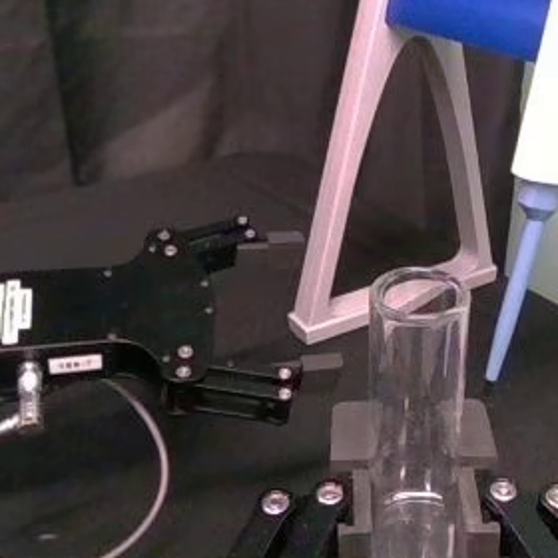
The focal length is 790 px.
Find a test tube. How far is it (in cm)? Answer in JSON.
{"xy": [419, 307], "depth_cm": 13.9}
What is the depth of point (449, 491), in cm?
14.3
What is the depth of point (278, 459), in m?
0.42
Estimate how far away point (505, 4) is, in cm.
39.4
